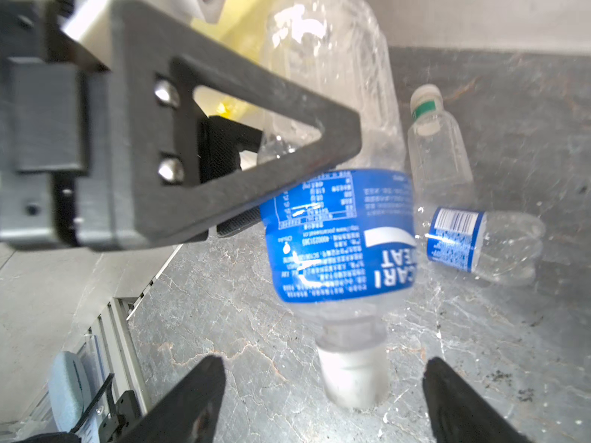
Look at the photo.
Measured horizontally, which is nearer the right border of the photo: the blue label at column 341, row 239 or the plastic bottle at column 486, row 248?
The plastic bottle.

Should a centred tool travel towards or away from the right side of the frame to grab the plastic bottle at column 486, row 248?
Towards.

